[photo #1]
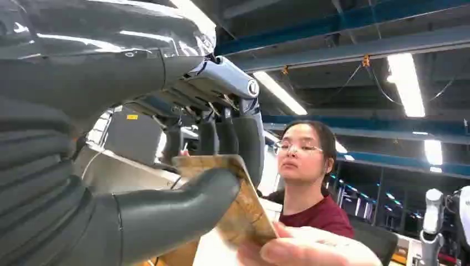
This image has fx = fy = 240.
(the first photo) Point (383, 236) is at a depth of 75.4 centimetres.
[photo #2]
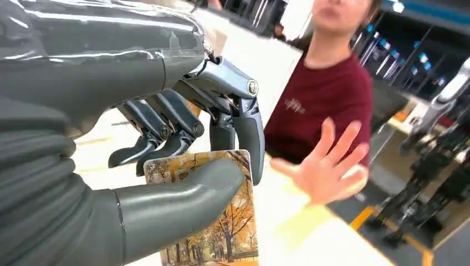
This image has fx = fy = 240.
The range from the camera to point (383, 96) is 78.4 centimetres.
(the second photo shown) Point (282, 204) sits 45.9 centimetres from the camera.
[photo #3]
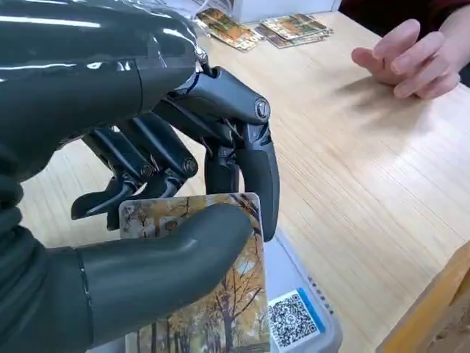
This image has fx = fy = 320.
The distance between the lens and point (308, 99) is 32.9 centimetres.
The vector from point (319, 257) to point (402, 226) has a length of 7.9 centimetres.
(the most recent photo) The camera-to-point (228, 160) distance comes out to 15.7 centimetres.
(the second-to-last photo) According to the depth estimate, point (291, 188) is 52.1 centimetres from the camera.
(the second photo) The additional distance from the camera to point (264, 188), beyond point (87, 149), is 10.9 centimetres.
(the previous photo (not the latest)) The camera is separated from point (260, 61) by 46.5 centimetres.
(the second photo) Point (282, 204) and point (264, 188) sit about 4.8 centimetres from each other.
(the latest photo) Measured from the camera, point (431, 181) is 27.4 centimetres away.
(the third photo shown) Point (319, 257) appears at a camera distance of 19.5 centimetres.
